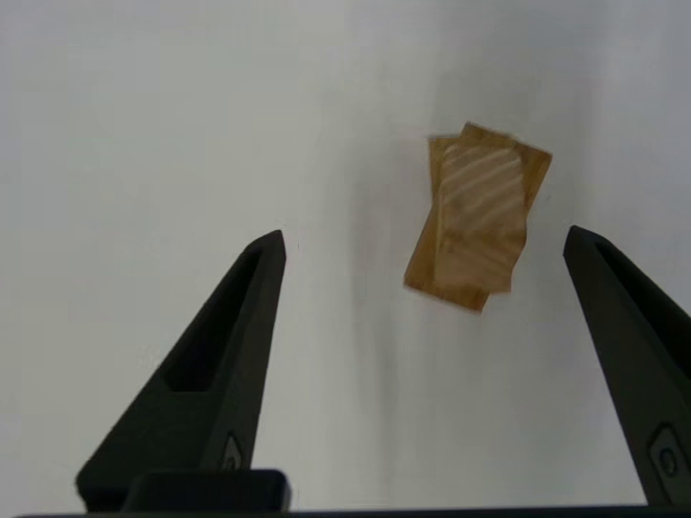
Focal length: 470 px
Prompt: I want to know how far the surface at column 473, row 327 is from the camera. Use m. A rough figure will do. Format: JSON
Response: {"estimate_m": 0.21}

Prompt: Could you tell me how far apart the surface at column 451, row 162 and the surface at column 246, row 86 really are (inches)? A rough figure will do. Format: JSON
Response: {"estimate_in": 4}

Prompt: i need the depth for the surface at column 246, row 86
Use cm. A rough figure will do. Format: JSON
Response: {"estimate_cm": 19}

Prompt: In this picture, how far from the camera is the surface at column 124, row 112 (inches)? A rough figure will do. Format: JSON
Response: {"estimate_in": 8}

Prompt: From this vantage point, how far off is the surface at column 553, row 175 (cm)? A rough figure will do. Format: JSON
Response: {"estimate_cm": 18}

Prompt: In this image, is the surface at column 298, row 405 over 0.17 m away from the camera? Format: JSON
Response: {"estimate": true}

